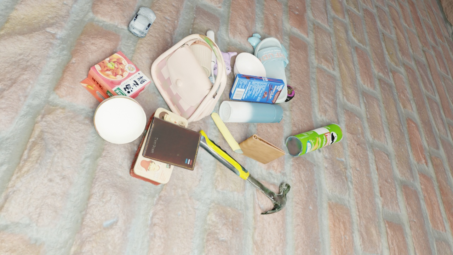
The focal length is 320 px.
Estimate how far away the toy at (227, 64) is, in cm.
104.1
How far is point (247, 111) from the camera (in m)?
0.97
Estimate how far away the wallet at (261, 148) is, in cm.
92.8
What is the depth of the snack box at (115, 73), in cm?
81.2
